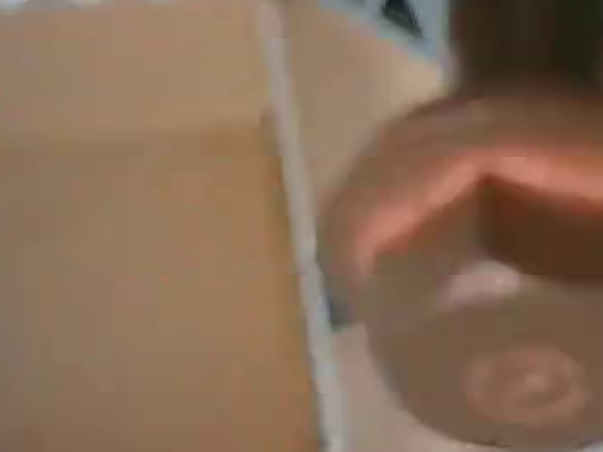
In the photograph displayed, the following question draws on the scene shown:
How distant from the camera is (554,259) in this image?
0.178ft

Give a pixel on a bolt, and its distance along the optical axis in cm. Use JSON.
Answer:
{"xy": [532, 253], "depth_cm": 5.4}

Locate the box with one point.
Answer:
[8,329]

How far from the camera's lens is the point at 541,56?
0.209 ft

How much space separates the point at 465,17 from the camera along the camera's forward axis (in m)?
0.070

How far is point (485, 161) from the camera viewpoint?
5.8 cm

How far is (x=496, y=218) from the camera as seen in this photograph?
5.6 cm

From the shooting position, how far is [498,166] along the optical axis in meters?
0.058

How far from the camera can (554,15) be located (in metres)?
0.066

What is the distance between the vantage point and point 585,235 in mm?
56
